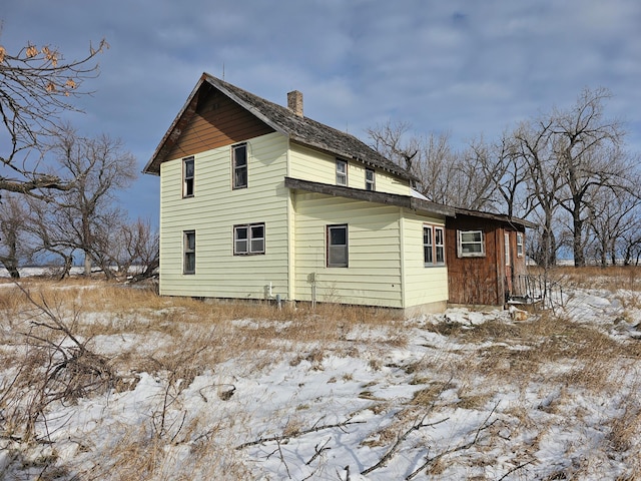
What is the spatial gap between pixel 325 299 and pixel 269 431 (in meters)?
8.99

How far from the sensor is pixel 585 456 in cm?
384

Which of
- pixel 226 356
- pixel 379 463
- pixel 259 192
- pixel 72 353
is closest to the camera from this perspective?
pixel 379 463

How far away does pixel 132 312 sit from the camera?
13.4 meters

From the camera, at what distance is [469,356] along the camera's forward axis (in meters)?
7.62

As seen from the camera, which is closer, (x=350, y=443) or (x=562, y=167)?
(x=350, y=443)

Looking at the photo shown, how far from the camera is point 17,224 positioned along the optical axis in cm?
3158

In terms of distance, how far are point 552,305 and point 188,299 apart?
531 inches

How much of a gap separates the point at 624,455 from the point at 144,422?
4.87 m

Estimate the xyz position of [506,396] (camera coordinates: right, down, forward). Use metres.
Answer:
(2.43, 2.03, 5.47)

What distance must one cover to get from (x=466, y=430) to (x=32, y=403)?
4.73 metres

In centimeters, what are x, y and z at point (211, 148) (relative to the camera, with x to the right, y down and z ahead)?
(-434, -366, 1673)

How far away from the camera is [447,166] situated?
40.4 m

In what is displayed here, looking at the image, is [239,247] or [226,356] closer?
[226,356]

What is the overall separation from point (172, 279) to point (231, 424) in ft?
46.8

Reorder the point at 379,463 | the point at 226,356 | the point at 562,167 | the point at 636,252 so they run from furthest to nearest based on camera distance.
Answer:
the point at 636,252
the point at 562,167
the point at 226,356
the point at 379,463

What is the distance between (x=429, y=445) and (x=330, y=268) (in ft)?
31.2

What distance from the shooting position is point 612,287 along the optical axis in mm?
18359

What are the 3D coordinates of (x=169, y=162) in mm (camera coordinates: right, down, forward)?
(-6586, -3392, 18312)

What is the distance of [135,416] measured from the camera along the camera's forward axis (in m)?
5.00

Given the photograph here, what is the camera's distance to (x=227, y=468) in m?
3.65

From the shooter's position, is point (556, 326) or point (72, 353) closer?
point (72, 353)

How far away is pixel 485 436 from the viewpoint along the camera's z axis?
4305 millimetres
